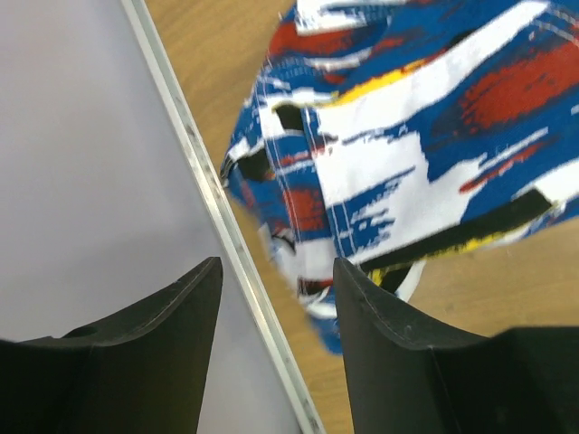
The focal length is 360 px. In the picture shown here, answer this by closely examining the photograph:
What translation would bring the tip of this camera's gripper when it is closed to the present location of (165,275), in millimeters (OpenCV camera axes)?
(-97, 25, 139)

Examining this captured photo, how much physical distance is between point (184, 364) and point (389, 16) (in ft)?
0.75

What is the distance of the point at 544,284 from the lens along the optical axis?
254 mm

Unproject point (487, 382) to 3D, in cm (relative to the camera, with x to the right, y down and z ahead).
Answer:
(2.2, 1.8, 3.9)

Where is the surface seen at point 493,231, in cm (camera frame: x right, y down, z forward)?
(10.4, 0.5, 18.1)

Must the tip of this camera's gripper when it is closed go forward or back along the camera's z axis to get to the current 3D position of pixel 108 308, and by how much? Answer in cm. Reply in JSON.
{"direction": "forward", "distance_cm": 8.5}

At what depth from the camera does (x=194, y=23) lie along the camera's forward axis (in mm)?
286

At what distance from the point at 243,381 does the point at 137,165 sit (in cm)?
22.1

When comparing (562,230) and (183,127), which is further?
(183,127)

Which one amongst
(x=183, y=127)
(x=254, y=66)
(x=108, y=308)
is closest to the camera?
(x=108, y=308)

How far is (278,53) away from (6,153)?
0.18m

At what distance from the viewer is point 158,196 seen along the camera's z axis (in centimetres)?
30.8

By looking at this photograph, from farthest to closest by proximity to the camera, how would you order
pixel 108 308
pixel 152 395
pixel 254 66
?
pixel 254 66 → pixel 108 308 → pixel 152 395

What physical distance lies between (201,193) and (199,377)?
24.7 cm

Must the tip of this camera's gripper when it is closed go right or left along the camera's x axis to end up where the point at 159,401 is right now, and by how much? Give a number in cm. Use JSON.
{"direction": "left", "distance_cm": 2.4}

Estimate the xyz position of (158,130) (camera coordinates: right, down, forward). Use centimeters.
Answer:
(-12.4, -8.5, 32.9)

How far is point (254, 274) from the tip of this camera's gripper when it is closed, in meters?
0.19

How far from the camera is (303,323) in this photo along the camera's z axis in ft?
1.05

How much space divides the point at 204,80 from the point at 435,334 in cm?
28.4

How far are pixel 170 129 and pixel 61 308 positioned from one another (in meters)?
0.19

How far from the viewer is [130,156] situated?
292mm

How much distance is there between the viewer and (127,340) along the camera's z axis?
0.222 ft

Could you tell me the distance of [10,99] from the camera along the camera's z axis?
0.22 metres

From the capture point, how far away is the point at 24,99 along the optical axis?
8.85 inches

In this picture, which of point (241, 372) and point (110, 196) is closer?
point (110, 196)

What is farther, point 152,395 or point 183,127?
point 183,127

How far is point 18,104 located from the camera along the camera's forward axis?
220 millimetres
